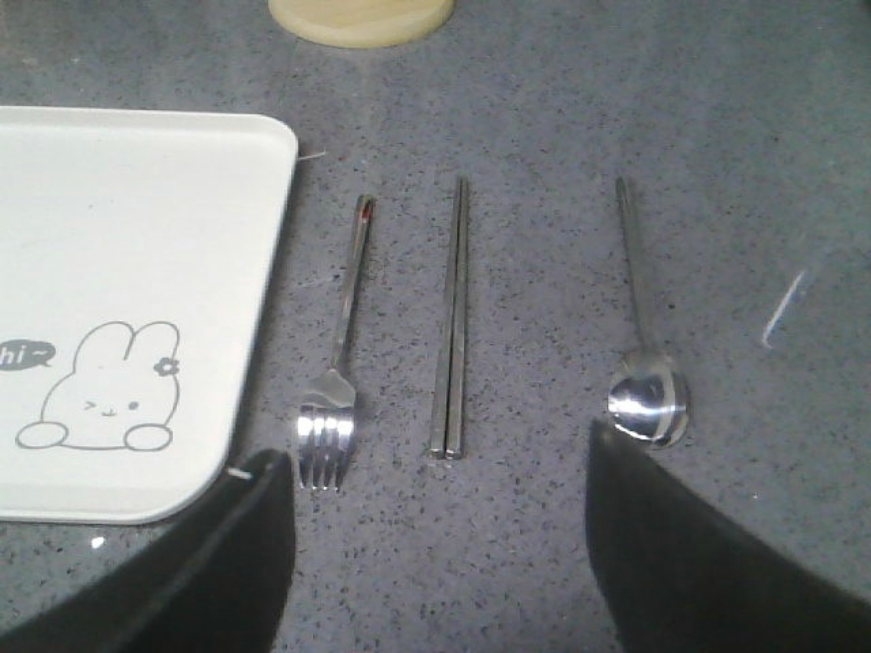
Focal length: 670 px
The sideways correction needed to align the end effector with the shiny silver fork is 5.3 cm to the left.
Relative to the jaws, the side-to-side position of the spoon is 9.8 cm to the right.
Along the tool axis, the spoon sits beyond the tool tip by 18.5 cm.
